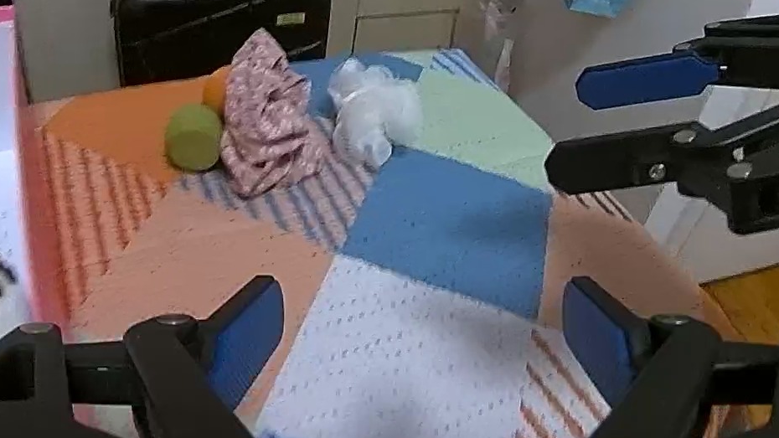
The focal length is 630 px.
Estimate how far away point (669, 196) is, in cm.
102.7
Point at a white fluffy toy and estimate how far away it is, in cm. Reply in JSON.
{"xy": [373, 111], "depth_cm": 40.9}
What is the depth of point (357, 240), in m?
0.372
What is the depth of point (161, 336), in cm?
9.2
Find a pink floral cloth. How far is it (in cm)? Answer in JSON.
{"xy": [272, 124], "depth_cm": 36.4}
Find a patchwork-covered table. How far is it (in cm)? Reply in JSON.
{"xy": [435, 229], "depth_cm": 39.2}
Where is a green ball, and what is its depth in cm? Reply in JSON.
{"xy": [194, 141], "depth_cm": 37.3}
